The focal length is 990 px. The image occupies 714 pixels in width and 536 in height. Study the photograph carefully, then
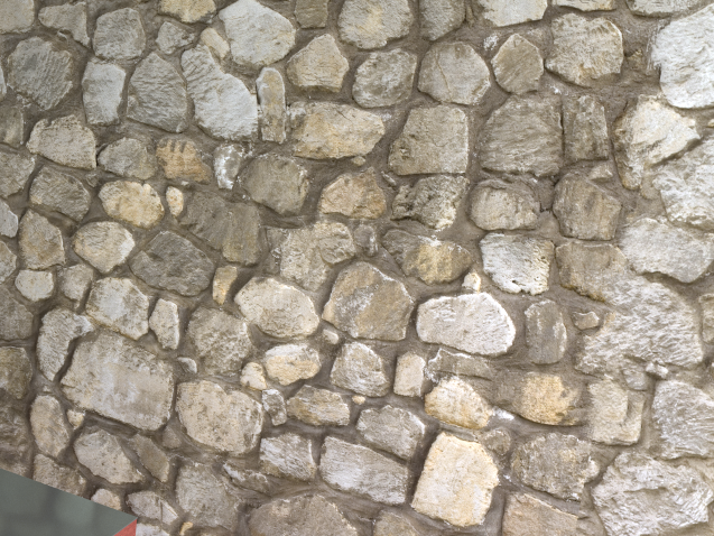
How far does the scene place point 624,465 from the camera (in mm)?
2097

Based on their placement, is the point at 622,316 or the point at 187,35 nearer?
the point at 622,316

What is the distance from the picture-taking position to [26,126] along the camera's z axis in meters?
2.49

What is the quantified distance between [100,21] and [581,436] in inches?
57.5

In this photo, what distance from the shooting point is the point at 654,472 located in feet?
6.81

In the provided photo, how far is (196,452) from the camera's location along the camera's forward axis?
8.16 ft

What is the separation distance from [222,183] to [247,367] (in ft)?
1.45

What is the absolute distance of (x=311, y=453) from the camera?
237 centimetres

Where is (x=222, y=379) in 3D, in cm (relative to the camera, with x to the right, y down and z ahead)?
(-33, 27, 241)

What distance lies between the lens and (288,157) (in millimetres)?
2245

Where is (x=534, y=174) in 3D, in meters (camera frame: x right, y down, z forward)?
(0.36, -0.19, 2.06)

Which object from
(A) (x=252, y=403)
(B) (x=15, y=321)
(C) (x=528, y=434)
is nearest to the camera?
(C) (x=528, y=434)

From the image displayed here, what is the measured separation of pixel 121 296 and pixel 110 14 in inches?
27.4

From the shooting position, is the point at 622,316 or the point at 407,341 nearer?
the point at 622,316

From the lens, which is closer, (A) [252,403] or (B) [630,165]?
(B) [630,165]

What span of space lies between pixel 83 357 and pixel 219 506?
1.69ft

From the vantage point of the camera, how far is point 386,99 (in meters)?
2.14

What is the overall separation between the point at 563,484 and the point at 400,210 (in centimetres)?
68

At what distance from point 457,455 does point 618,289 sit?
1.68ft

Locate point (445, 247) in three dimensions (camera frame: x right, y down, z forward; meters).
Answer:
(0.19, -0.05, 2.14)

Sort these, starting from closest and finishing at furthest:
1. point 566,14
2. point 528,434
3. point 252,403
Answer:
point 566,14 < point 528,434 < point 252,403

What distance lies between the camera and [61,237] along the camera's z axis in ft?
8.24

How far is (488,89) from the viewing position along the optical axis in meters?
2.06
